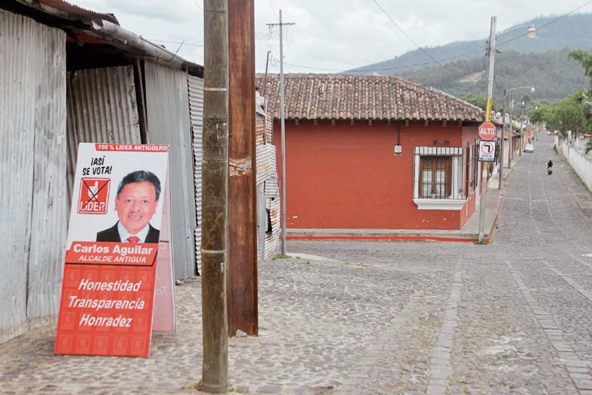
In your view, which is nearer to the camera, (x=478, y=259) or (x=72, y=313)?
(x=72, y=313)

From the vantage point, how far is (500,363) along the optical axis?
587 cm

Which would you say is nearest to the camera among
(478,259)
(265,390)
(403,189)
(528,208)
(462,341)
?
(265,390)

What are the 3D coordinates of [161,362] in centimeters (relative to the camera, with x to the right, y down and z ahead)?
(-110, 134, 522)

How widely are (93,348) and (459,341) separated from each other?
3.64m

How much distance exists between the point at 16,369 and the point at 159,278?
54.3 inches

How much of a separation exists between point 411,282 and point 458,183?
36.2 ft

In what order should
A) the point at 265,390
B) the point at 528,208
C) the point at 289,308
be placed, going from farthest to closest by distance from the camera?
the point at 528,208 → the point at 289,308 → the point at 265,390

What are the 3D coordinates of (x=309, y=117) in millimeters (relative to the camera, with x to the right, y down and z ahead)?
(431, -2630, 21203)

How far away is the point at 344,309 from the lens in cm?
816

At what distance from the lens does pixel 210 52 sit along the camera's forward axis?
4371 mm

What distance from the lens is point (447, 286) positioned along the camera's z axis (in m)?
10.8

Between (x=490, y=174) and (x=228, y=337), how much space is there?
36252 mm

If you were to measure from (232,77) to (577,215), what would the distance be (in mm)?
24574

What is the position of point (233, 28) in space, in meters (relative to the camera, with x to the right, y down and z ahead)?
(-0.59, -1.61, 6.12)

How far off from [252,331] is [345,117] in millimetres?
15482

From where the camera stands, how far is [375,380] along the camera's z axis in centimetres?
521

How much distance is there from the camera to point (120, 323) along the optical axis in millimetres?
5289

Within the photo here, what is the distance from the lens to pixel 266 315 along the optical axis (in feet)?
24.5

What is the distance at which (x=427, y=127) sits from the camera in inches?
843

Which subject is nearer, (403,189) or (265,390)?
(265,390)

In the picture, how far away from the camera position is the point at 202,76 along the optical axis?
33.2ft
